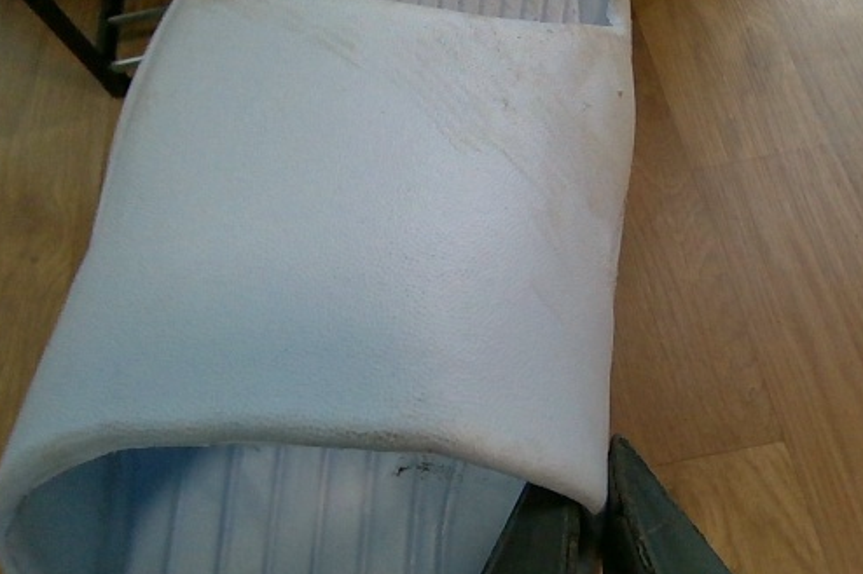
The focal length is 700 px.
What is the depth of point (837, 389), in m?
0.497
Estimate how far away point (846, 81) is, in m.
0.609
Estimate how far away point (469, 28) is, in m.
0.098
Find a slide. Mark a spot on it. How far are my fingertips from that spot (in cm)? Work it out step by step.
Where the fingertips would meet: at (587, 459), depth ≈ 10.0 cm
Slide: at (360, 206), depth ≈ 8.4 cm
Ahead = object depth − fingertip depth = 8.4 − 10.0 = -1.6 cm
Right of the fingertips ≈ -2.9 cm
Down from the fingertips ≈ -3.4 cm
Total distance = √(ahead² + right² + down²) = √((-1.6)² + (-2.9)² + (-3.4)²) = 4.7 cm
